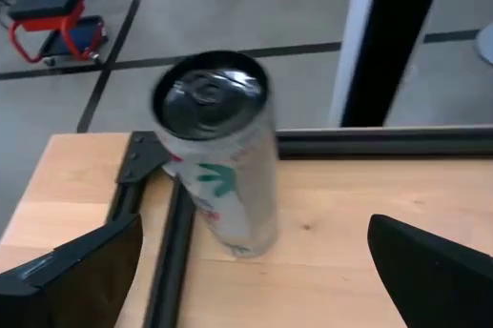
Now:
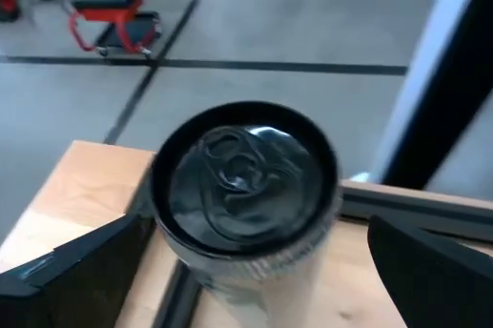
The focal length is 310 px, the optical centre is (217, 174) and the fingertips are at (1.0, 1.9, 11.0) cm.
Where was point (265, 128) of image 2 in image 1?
[224, 68]
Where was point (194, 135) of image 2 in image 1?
[174, 78]
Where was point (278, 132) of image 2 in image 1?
[233, 69]
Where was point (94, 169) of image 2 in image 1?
[77, 155]
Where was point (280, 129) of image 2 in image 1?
[235, 67]
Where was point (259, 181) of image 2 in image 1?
[223, 97]
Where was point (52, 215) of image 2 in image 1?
[46, 200]
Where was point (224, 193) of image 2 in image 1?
[200, 107]
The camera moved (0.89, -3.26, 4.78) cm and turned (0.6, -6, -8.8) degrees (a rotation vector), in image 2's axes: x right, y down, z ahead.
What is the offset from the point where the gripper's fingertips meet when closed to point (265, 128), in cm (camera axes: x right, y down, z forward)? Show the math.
Same point in image 1: (224, 68)
Lens distortion: small
With the camera's turn undone = (224, 68) rotated by (-0.6, 6, 8.8) degrees = (273, 75)
Parallax in y = 75 − 128 = -53 px
Pixels from centre = 75 − 174 = -99 px
Depth = (focal length × move down − pixels from centre × move ahead) / parallax = (310 × (-3.26) − (-99) × 4.78) / (-53) = (-1010.6 − (-473.22)) / (-53) = -537.38 / (-53) = 10.1 cm
Right of the camera = (x − centre x) × depth / focal length = (265 − 217) × 10.1 / 310 = 1.6 cm
Down from the camera = (y − centre y) × depth / focal length = (128 − 174) × 10.1 / 310 = -1.5 cm
From the fingertips = (right, down, depth) − fingertips = (1.6, -1.5, 10.1) − (1.0, 1.9, 11.0) = (0.6, -3.4, -0.9) cm
Between the fingers? no
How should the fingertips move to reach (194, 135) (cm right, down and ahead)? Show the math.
Same point in image 1: (174, 78)
Lens distortion: small
With the camera's turn undone = (174, 78) rotated by (-0.6, 6, 8.8) degrees = (221, 79)
Parallax in y = 79 − 135 = -56 px
Pixels from centre = 79 − 174 = -95 px
Depth = (focal length × move down − pixels from centre × move ahead) / parallax = (310 × (-3.26) − (-95) × 4.78) / (-56) = (-1010.6 − (-454.1)) / (-56) = -556.5 / (-56) = 9.9 cm
Right of the camera = (x − centre x) × depth / focal length = (194 − 217) × 9.9 / 310 = -0.7 cm
Down from the camera = (y − centre y) × depth / focal length = (135 − 174) × 9.9 / 310 = -1.2 cm
From the fingertips = (right, down, depth) − fingertips = (-0.7, -1.2, 9.9) − (1.0, 1.9, 11.0) = (-1.7, -3.1, -1.1) cm
Between the fingers? no
